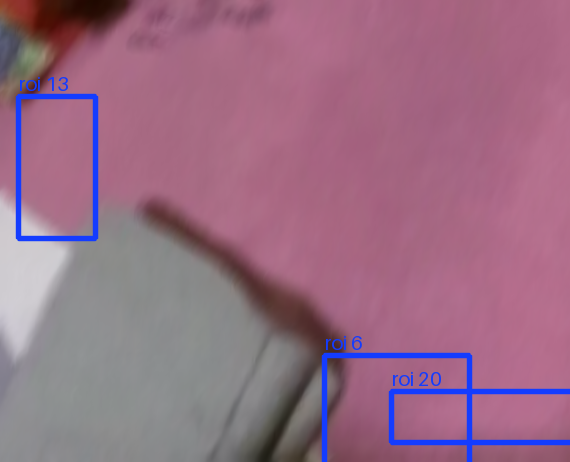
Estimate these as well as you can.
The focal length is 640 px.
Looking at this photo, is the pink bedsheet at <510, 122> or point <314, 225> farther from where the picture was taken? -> It's point <314, 225>.
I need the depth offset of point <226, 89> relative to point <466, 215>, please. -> 12.4 cm more distance.
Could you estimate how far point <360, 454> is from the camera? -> It's roughly 15.1 cm from the lens.
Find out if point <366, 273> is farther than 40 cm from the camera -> no
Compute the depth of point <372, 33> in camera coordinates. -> Its depth is about 22.6 cm.
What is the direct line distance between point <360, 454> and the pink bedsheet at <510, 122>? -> About 9.8 cm, straight-line.
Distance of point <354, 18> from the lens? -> The depth is 23.9 cm.
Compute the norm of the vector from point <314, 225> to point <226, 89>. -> That's roughly 11.2 cm.
